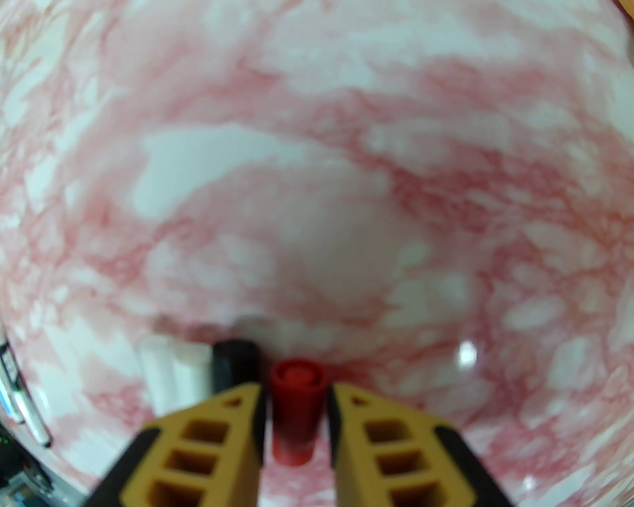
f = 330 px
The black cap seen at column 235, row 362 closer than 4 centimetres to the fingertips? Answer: Yes
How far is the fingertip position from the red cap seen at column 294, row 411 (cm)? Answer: 0.5 centimetres
